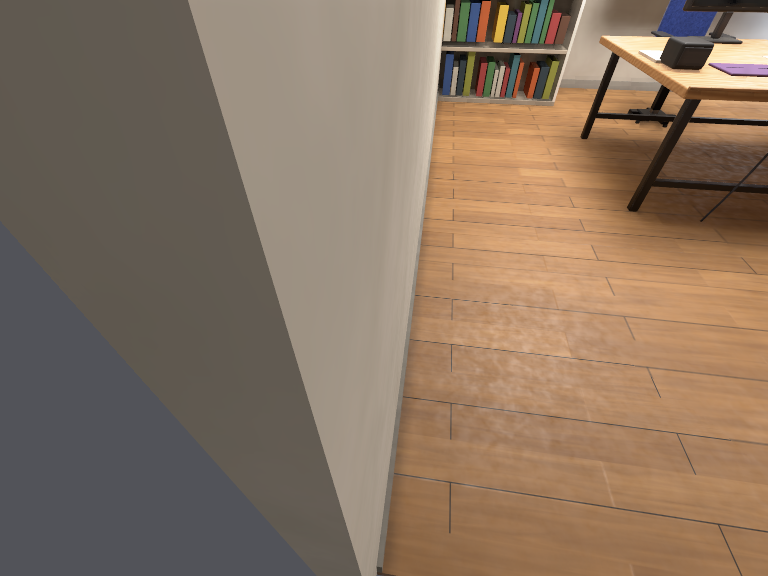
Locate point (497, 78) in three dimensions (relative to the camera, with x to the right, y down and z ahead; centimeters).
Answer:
(123.6, -228.1, 383.1)

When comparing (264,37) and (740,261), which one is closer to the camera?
(264,37)

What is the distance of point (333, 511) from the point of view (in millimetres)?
277

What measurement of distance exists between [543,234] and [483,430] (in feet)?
4.426

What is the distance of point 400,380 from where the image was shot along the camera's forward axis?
1.312 meters

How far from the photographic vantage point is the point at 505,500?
110.7 cm

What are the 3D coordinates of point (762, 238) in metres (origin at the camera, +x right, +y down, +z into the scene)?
(2.260, -0.296, 2.101)

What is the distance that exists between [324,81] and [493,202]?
96.43 inches

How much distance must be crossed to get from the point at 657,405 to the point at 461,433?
768mm

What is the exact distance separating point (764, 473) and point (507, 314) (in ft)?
3.188

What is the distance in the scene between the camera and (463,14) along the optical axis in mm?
3441

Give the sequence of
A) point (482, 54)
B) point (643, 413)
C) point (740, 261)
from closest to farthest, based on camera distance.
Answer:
point (643, 413)
point (740, 261)
point (482, 54)

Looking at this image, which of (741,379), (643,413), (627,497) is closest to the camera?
(627,497)

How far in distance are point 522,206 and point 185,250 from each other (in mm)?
2527

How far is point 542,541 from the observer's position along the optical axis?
1030 millimetres

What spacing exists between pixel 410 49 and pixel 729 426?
5.519ft

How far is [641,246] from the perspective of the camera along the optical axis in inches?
80.54

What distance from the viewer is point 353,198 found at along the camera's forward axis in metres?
0.201

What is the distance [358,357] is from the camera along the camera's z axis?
0.908 ft

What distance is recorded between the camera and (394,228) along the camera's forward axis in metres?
0.471

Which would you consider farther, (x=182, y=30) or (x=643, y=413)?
(x=643, y=413)

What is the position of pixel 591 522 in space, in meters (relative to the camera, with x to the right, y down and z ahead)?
(0.628, 0.709, 1.064)

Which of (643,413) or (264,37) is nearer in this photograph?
(264,37)
